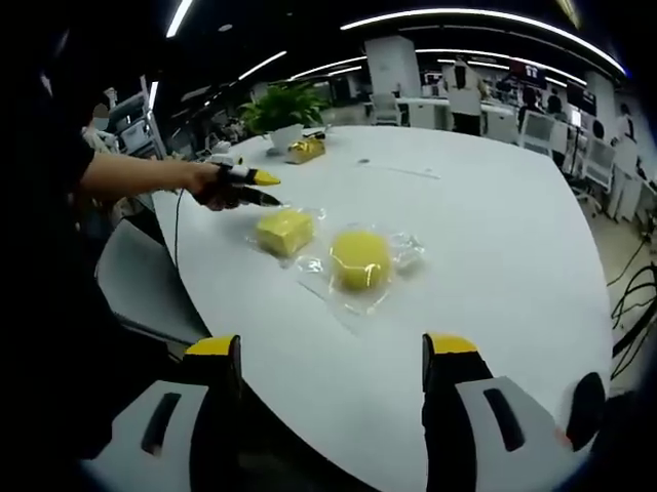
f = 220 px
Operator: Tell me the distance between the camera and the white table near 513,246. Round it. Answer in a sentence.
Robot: Its depth is about 0.26 m.
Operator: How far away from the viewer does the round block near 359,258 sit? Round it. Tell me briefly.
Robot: 0.27 m from the camera.
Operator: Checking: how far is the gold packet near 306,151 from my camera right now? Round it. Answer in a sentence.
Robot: Its depth is about 0.73 m.
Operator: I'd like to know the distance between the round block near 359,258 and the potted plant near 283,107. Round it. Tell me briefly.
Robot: Close to 0.79 m.
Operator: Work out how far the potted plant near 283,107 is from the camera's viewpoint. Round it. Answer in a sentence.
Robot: The camera is 0.75 m from the potted plant near 283,107.
